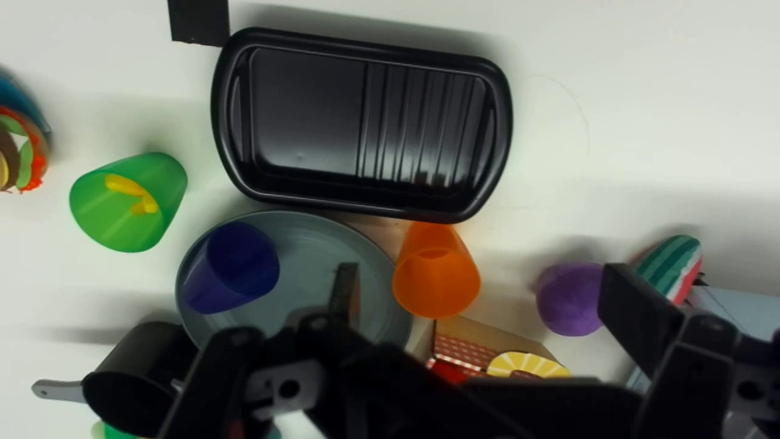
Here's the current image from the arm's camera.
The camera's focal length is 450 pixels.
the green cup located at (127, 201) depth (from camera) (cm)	42
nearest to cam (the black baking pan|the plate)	black baking pan
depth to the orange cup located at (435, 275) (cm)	46
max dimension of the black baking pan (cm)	26
